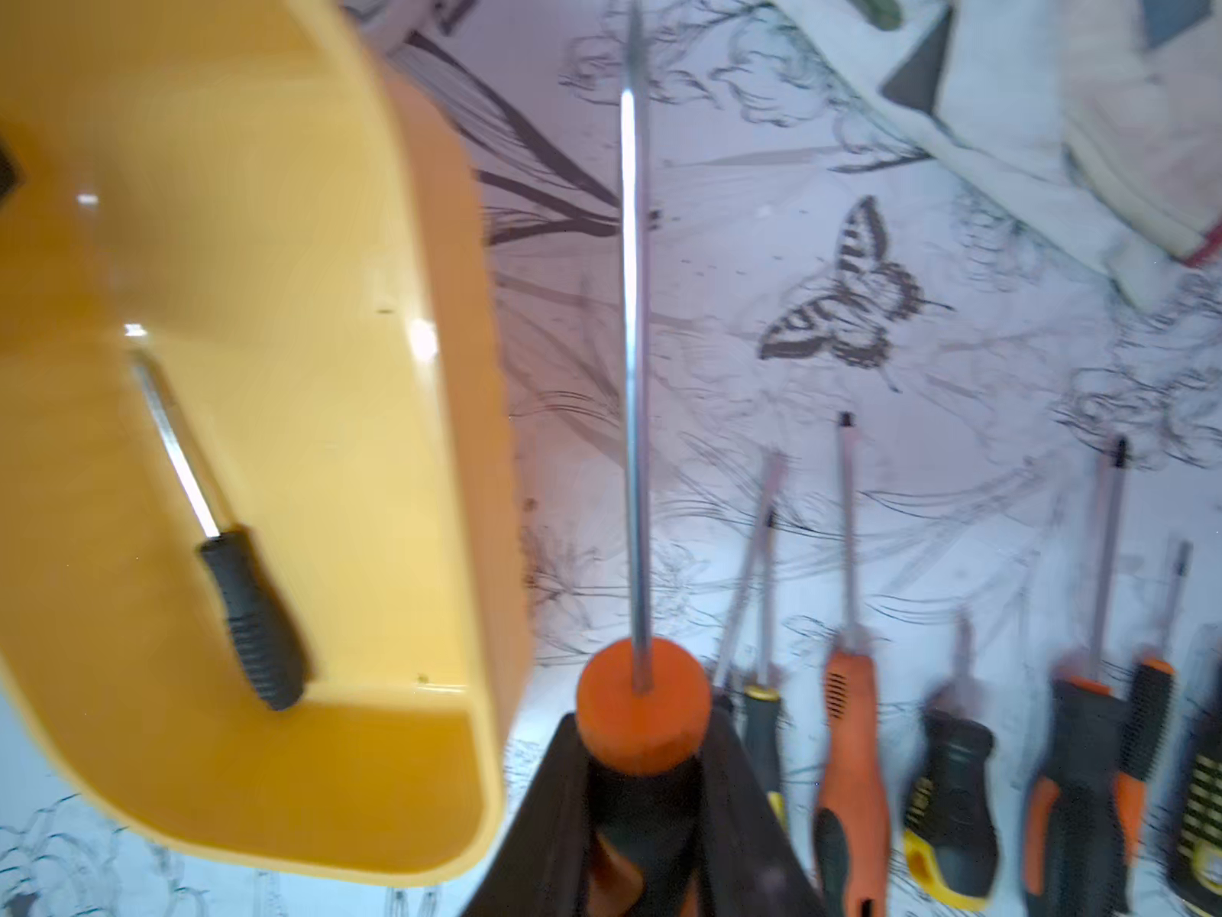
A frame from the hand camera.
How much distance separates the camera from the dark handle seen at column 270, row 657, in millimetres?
210
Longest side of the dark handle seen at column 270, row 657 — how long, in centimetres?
7.4
